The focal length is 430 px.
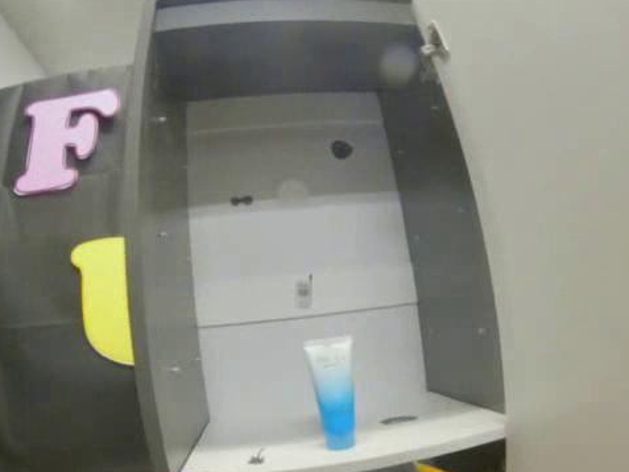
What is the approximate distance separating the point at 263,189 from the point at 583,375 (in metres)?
0.595

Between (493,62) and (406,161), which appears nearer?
(493,62)

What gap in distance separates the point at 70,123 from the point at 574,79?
1.166m

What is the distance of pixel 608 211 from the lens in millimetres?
267

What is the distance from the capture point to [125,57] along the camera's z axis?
91.41 inches

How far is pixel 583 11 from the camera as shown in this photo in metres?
0.244

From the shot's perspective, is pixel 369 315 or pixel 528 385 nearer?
pixel 528 385

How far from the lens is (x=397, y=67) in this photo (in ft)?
2.229

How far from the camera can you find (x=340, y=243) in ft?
2.368

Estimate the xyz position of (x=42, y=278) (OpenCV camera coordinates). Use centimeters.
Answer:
(-63.3, 10.1, 83.1)

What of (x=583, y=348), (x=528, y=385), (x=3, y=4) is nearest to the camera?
(x=583, y=348)

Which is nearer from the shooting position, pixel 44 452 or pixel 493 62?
pixel 493 62

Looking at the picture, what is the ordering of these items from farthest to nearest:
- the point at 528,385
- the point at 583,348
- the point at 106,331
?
the point at 106,331 → the point at 528,385 → the point at 583,348

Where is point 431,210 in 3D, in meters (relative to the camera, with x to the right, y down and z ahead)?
(0.174, -0.045, 0.608)

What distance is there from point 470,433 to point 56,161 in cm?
112.1

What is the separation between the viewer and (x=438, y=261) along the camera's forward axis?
1.966ft

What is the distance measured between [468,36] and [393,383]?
606 mm

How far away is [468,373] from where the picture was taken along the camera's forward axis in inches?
20.18

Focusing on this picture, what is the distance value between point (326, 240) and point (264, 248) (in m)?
0.107

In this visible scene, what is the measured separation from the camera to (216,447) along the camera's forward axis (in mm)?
442

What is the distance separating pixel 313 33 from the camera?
553mm

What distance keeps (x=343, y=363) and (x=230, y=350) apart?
274 mm

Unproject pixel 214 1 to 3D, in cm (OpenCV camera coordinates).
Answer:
(-13.7, -38.0, 49.9)
